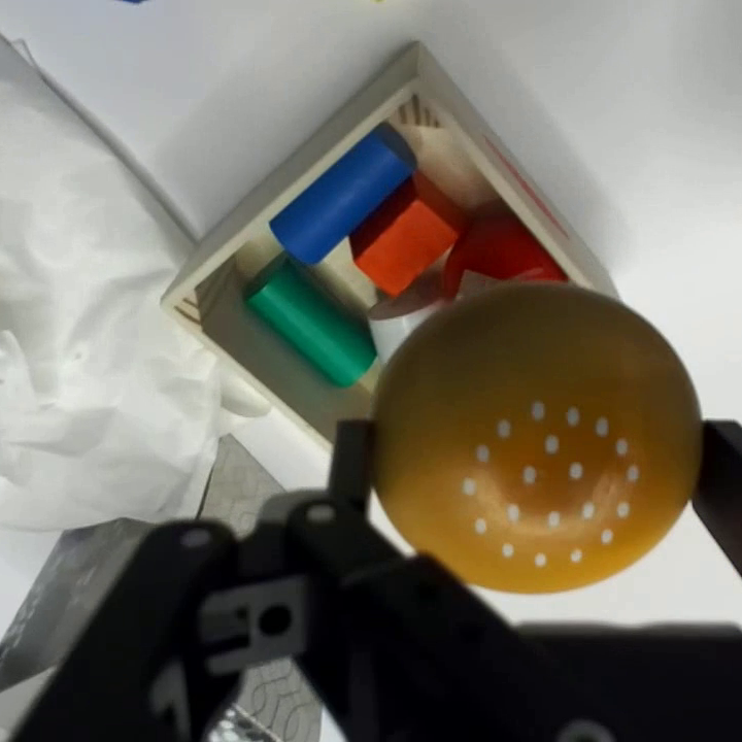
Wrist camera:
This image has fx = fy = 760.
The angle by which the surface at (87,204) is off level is 27 degrees.
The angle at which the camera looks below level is 56 degrees.
